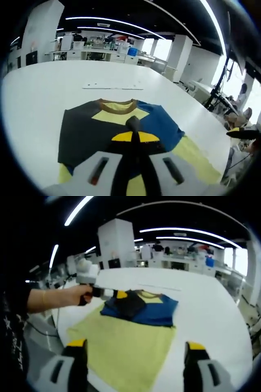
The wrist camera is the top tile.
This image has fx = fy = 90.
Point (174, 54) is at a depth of 12.2 feet.
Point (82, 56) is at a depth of 6.0 feet.
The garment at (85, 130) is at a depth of 0.5 feet.
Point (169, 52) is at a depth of 15.7 feet.
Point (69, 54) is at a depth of 4.8 feet.
